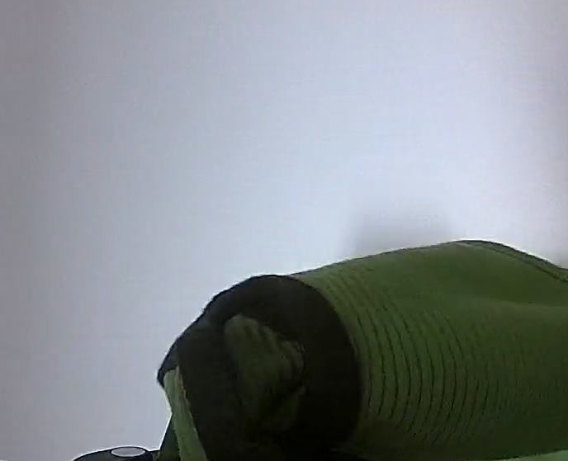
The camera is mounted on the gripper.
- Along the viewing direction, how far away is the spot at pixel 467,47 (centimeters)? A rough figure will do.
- 65 cm.
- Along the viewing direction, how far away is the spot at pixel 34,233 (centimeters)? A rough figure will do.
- 55 cm.
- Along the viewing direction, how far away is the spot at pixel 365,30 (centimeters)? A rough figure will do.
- 63 cm.
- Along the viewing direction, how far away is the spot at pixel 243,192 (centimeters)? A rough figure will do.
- 58 cm.
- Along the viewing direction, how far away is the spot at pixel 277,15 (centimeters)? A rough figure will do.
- 62 cm.
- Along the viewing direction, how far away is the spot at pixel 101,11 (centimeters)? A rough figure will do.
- 59 cm.
